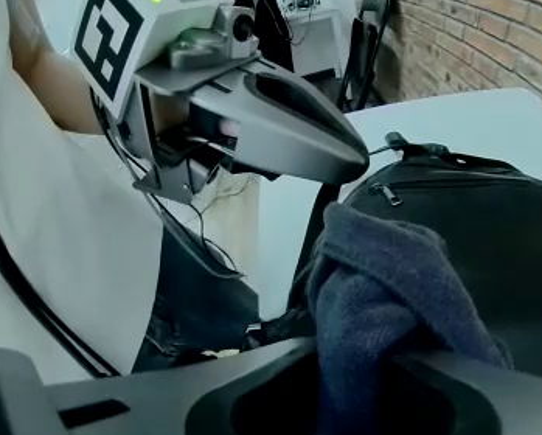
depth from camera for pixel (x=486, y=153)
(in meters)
Around 0.245 meters.

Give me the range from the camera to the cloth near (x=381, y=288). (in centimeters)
Around 8.8 centimeters.

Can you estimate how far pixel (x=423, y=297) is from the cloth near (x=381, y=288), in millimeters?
Just about 19 millimeters.

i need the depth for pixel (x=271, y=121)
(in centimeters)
Depth: 11.8 centimeters.

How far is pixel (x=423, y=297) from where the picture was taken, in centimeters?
Looks like 8.1 centimeters.

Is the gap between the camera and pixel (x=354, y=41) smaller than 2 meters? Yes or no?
Yes.

